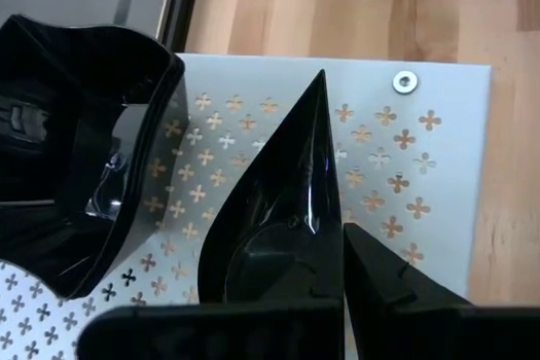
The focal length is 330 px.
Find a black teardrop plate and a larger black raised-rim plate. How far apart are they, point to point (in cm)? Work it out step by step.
Black teardrop plate: at (282, 205), depth: about 11.7 cm
Larger black raised-rim plate: at (82, 146), depth: about 15.1 cm
Gap in the image plane: about 9.8 cm
Depth gap = 15.1 - 11.7 = 3.4 cm
Straight-line distance = sqrt(gap in the image plane^2 + depth gap^2) = sqrt(9.8^2 + 3.4^2) = 10.4 cm
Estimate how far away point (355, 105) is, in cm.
12.9
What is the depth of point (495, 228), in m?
0.251
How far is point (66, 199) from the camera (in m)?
0.147
